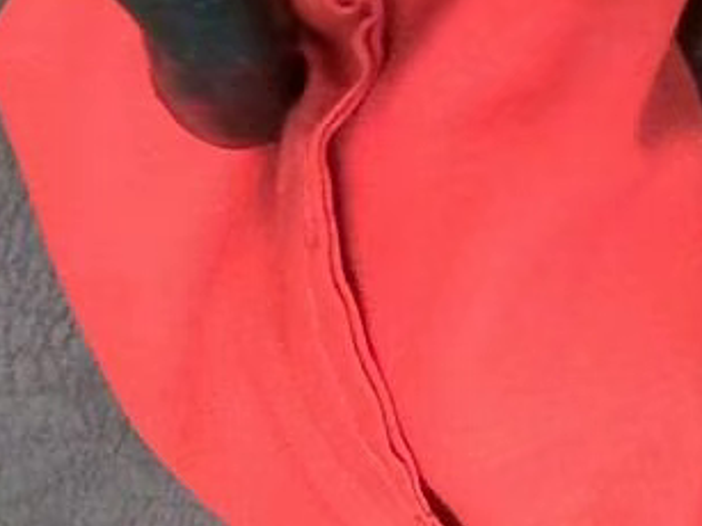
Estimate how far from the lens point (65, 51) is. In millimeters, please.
roughly 117 millimetres

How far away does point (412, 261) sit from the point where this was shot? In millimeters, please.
roughly 74 millimetres

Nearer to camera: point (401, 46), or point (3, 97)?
point (401, 46)

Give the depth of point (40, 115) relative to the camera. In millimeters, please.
roughly 125 millimetres

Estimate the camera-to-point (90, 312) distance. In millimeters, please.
roughly 136 millimetres

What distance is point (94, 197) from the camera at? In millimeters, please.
roughly 122 millimetres

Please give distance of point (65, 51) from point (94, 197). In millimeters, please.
roughly 20 millimetres

